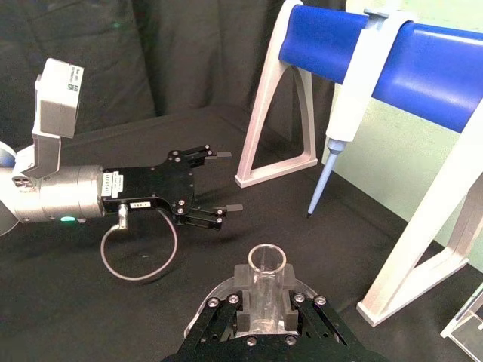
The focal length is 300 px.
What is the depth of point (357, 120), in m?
0.293
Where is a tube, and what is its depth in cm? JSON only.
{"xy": [266, 293], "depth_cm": 15.2}
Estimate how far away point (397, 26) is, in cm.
25.6
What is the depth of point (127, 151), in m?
0.610
